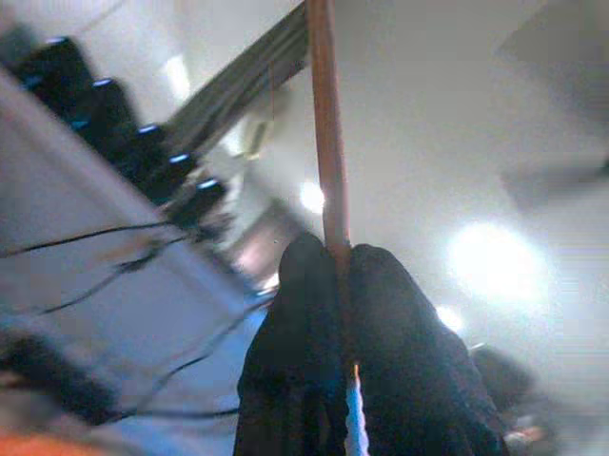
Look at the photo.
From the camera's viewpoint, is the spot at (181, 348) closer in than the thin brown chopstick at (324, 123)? Nope.
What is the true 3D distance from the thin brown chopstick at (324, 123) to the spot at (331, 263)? Around 36 mm.
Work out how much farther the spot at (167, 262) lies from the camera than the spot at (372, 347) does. by 447 mm
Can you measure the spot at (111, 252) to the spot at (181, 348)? Straight line: 156 mm.
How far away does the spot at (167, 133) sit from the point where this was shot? Approximately 642 mm.
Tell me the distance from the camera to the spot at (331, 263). Approximately 88 mm.
